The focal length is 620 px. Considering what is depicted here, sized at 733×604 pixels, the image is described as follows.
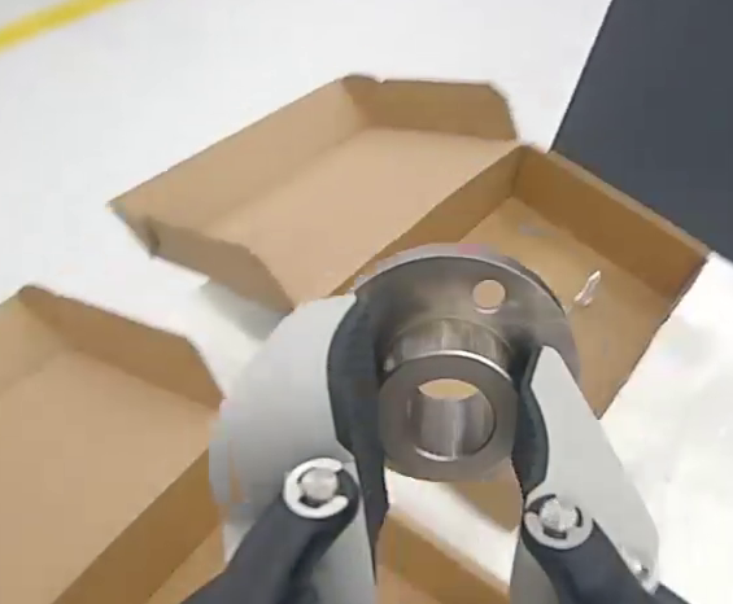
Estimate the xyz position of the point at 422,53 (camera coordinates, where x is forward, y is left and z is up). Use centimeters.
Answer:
(219.2, -19.3, 84.6)

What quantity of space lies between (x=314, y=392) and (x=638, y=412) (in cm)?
48.9

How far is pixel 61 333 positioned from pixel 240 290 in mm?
149

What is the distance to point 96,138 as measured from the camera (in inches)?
67.73

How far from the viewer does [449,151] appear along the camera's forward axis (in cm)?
63.7

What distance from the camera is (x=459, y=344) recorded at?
4.78 inches

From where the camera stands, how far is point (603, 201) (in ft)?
1.946

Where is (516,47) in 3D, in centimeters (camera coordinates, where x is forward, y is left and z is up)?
(231.8, -55.3, 93.5)

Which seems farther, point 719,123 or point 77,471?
point 719,123

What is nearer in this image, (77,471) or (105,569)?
(105,569)

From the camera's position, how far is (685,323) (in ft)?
1.904

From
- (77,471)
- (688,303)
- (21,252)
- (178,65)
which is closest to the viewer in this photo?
(77,471)

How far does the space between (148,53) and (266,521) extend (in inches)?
83.85

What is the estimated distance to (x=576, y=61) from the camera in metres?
2.326

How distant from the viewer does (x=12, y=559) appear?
0.355 meters

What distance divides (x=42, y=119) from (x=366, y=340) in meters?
1.879

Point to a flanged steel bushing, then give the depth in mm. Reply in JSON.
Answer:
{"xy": [459, 292], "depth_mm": 126}

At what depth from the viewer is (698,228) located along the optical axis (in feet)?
4.119
